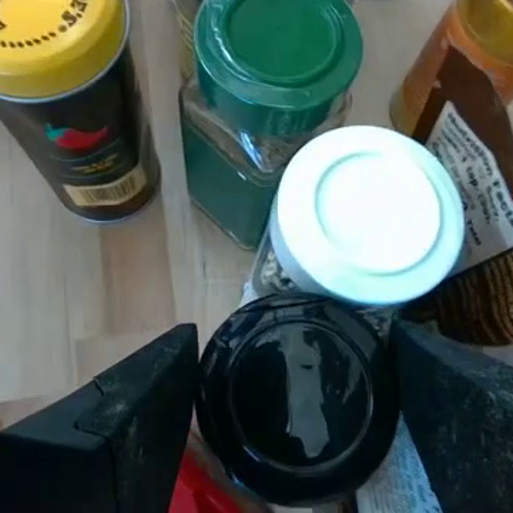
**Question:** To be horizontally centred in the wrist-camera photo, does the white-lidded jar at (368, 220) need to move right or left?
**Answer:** Left.

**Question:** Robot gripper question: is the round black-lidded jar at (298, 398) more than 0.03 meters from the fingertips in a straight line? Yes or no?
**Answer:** No.

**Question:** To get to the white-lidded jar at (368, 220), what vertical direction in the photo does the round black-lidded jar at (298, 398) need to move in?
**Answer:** Up.

